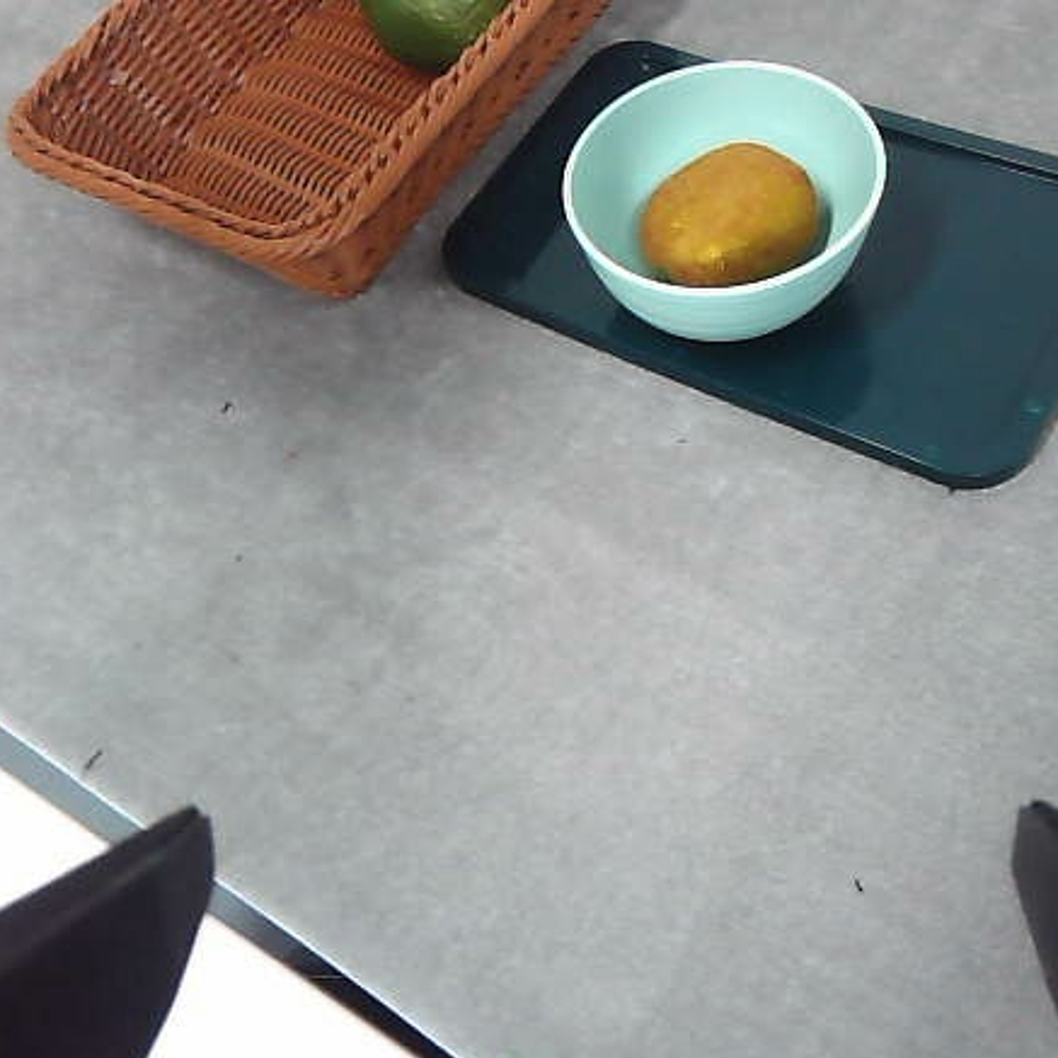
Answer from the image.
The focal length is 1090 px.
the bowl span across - 11.9 cm
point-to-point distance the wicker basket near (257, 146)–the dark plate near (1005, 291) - 35.1 cm
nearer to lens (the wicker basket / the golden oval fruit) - the golden oval fruit
